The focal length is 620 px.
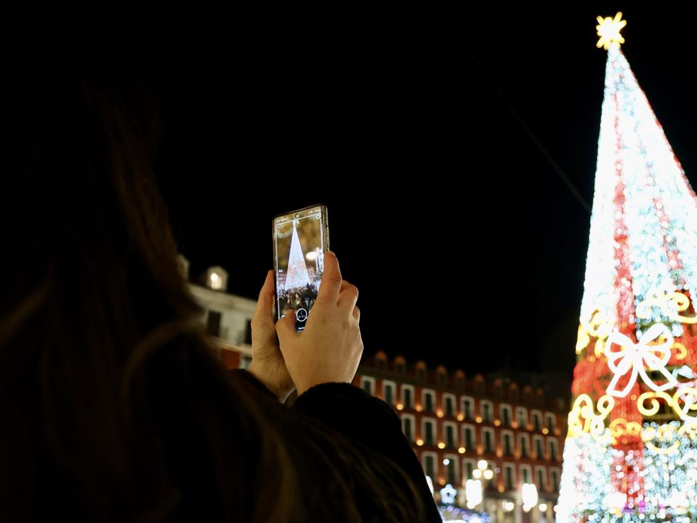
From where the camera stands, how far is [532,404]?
49.5m

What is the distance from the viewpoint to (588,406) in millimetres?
8801

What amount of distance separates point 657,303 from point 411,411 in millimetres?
37480

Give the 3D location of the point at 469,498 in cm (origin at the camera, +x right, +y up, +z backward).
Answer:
(488, -959, -2513)

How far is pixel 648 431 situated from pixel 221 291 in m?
24.2

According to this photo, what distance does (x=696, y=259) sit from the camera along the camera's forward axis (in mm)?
8502

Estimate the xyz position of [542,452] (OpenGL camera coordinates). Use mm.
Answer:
(15425, -15154, -49149)

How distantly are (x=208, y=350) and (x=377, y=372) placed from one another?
4340 centimetres

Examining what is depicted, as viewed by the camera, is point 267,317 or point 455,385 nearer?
point 267,317

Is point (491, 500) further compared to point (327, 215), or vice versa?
point (491, 500)

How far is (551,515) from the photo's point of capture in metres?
48.2

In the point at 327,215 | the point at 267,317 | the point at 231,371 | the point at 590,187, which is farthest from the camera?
the point at 590,187

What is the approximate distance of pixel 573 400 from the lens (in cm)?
942

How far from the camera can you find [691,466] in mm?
7883

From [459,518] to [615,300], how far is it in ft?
103

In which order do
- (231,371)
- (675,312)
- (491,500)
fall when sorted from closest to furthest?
1. (231,371)
2. (675,312)
3. (491,500)

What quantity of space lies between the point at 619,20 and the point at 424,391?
3795cm

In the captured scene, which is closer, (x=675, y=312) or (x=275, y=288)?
(x=275, y=288)

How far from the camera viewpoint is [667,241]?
8.66 m

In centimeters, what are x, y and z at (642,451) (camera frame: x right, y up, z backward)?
(392, -254, -822)

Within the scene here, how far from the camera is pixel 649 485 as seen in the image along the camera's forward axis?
8074mm

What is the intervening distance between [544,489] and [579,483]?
1725 inches

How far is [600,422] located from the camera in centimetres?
856
